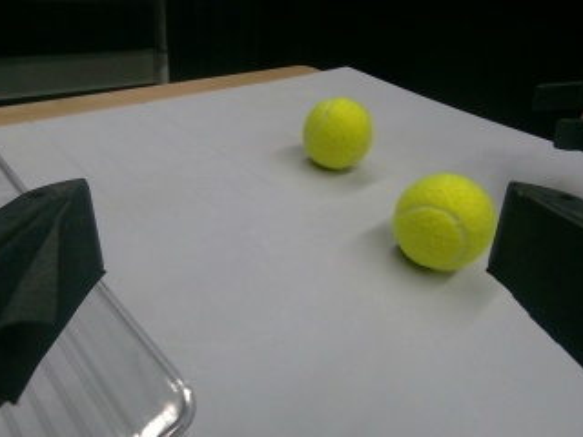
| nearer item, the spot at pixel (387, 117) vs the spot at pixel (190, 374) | the spot at pixel (190, 374) |
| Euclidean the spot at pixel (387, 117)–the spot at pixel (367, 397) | 423 millimeters |
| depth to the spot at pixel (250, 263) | 260 millimeters |
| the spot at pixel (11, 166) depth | 309 millimeters |
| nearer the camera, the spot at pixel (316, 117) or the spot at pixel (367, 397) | the spot at pixel (367, 397) |
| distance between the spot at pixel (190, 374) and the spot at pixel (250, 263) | 88 millimeters |
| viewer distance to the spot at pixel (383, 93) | 631 millimeters |
